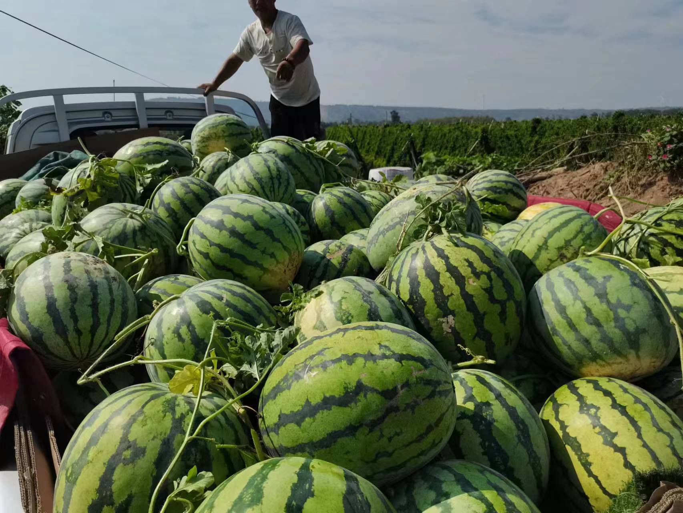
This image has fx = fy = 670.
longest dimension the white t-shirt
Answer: 0.67 m
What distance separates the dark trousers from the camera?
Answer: 4.76 m
